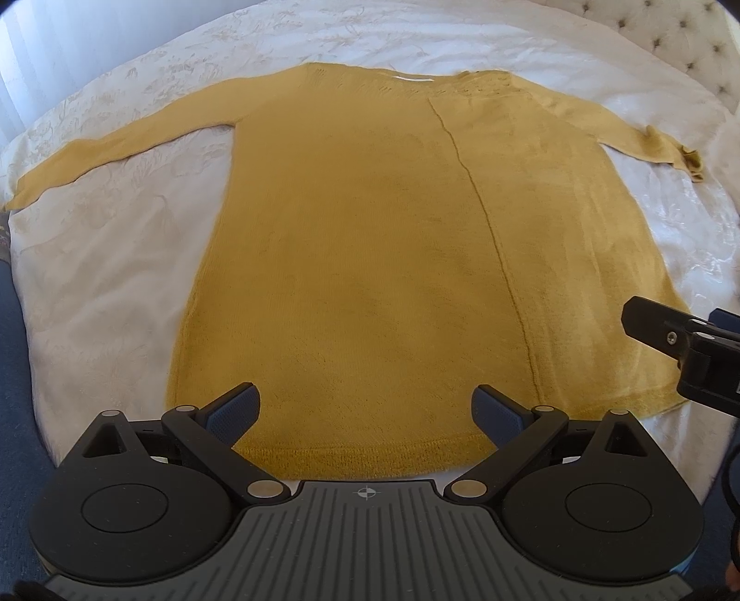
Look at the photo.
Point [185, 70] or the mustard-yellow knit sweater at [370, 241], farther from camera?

point [185, 70]

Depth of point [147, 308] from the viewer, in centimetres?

about 20.9 centimetres

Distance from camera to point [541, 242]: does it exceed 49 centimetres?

nope

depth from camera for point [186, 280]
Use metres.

about 0.220 metres

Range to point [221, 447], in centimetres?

about 7.4 centimetres

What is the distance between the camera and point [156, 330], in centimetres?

about 20.1 centimetres

